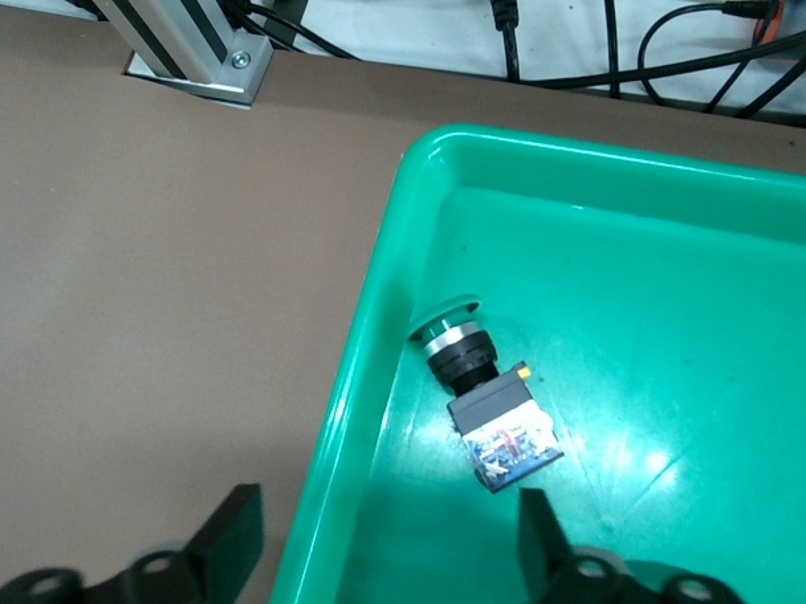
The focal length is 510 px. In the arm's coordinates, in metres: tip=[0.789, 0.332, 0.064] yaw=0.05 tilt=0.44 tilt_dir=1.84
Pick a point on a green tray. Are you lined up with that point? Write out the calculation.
Green tray: pixel (667, 292)
Where the gripper would land: (418, 500)
Error right in the image ≈ 0.120 m
Error up in the image ≈ 0.091 m
Image right, in the arm's axes = (cos(yaw), sin(yaw)) = (cos(0.05), sin(0.05)) = (0.999, 0.050)
Image up, in the arm's axes = (-sin(yaw), cos(yaw)) = (-0.050, 0.999)
Move = error right × image right + error up × image up = 0.120 × (0.999, 0.050) + 0.091 × (-0.050, 0.999) = (0.115, 0.097) m
New position = tip + move = (0.789, 0.332) + (0.115, 0.097) = (0.904, 0.429) m
Distance to move = √(0.115² + 0.097²) = 0.150 m
Lined up (within 0.02 m)? 0.150 ≥ 0.02, so no
